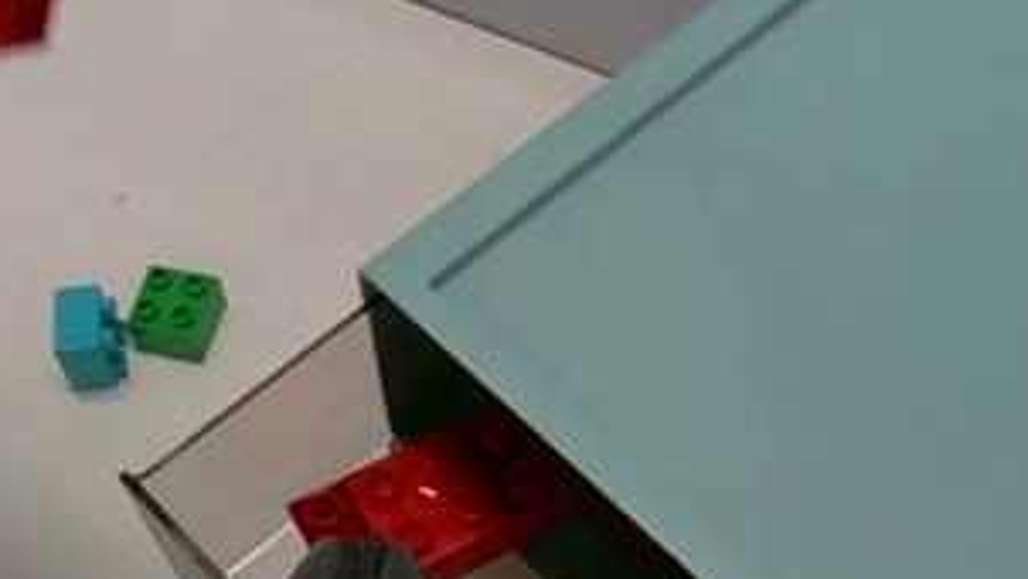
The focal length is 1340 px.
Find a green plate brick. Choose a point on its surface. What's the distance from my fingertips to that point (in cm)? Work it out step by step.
Where the fingertips would meet: pixel (363, 574), depth ~ 14.9 cm
Green plate brick: pixel (182, 304), depth ~ 56.0 cm
Ahead = object depth - fingertip depth = 56.0 - 14.9 = 41.1 cm
Right of the fingertips ~ -9.3 cm
Down from the fingertips ~ -6.7 cm
Total distance = sqrt(ahead**2 + right**2 + down**2) = sqrt(41.1**2 + (-9.3)**2 + (-6.7)**2) = 42.7 cm
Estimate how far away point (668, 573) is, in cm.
33.3
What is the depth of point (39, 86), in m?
0.651
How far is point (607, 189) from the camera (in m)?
0.310
